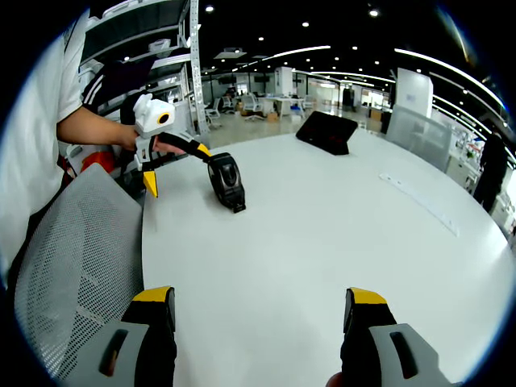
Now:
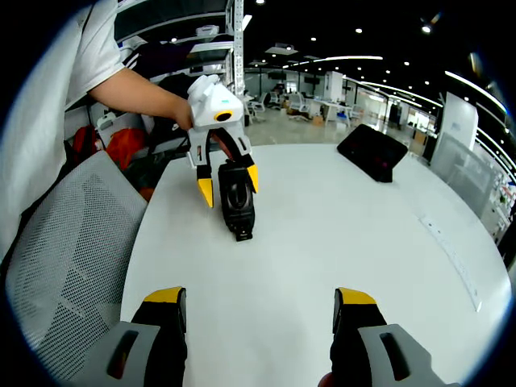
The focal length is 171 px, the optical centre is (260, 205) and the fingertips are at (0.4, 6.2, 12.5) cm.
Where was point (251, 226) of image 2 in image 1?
[243, 200]
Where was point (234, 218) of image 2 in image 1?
[229, 195]
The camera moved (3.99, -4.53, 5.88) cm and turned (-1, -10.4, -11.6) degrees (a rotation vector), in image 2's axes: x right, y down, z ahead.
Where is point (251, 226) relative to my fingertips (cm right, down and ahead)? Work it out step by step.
Same point in image 1: (243, 200)
Lens distortion: small
Corrected for the turn = (243, 200) rotated by (1, 10.4, 11.6) degrees = (276, 197)
Shift in y = 197 - 226 = -29 px
Pixels from centre = 197 - 205 = -8 px
Depth = (focal length · move down - pixels from centre · move ahead) / shift = (171 · (-4.53) - (-8) · 5.88) / (-29) = (-774.63 - (-47.04)) / (-29) = -727.59 / (-29) = 25.1 cm
Right of the camera = (x - centre x) · depth / focal length = (251 - 260) · 25.1 / 171 = -1.3 cm
Down from the camera = (y - centre y) · depth / focal length = (226 - 205) · 25.1 / 171 = 3.1 cm
From the fingertips = (right, down, depth) - fingertips = (-1.3, 3.1, 25.1) - (0.4, 6.2, 12.5) = (-1.7, -3.1, 12.6) cm
Between the fingers? no
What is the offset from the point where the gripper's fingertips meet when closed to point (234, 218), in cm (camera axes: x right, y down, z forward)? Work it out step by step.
Same point in image 1: (229, 195)
Lens distortion: small
Corrected for the turn = (229, 195) rotated by (1, 10.4, 11.6) degrees = (263, 189)
Shift in x = 263 - 234 = 29 px
Pixels from centre = 263 - 260 = 3 px
Depth = (focal length · move right - pixels from centre · move ahead) / shift = (171 · 3.99 - 3 · 5.88) / 29 = (682.29 - 17.64) / 29 = 664.65 / 29 = 22.9 cm
Right of the camera = (x - centre x) · depth / focal length = (234 - 260) · 22.9 / 171 = -3.5 cm
Down from the camera = (y - centre y) · depth / focal length = (218 - 205) · 22.9 / 171 = 1.7 cm
From the fingertips = (right, down, depth) - fingertips = (-3.5, 1.7, 22.9) - (0.4, 6.2, 12.5) = (-3.9, -4.5, 10.4) cm
Between the fingers? no
